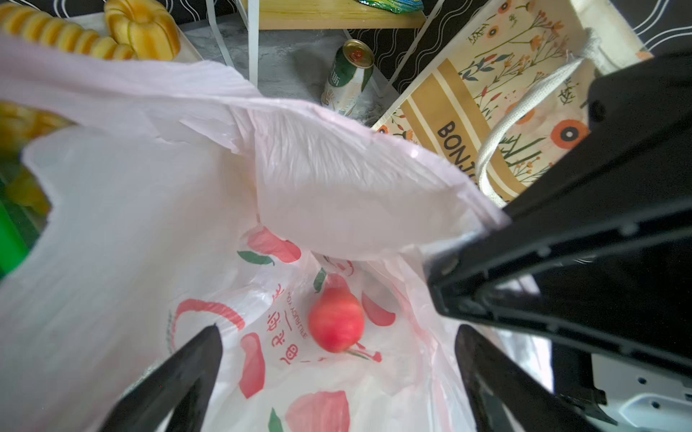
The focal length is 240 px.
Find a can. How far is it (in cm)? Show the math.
Position in the image: (351, 68)
Endpoints: (330, 70), (366, 83)
Span in pixels = √((366 − 330)² + (83 − 70)²) = 38 px
Real span ≈ 6.2 cm
Depth = focal length × real span / span in pixels = 240 × 6.2 / 38 = 39.2 cm
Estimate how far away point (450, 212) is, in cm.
7.5
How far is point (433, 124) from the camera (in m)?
0.374
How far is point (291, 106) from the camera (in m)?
0.094
